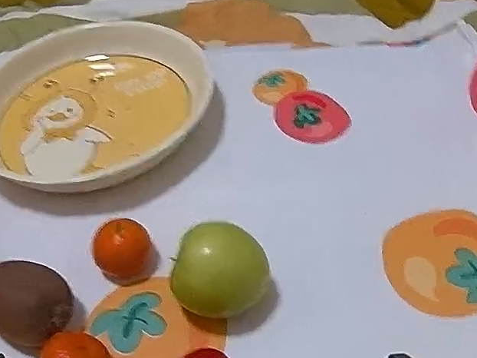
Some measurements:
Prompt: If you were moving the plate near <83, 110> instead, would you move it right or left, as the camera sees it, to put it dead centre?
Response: right

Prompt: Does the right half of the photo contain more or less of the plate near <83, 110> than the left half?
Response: less

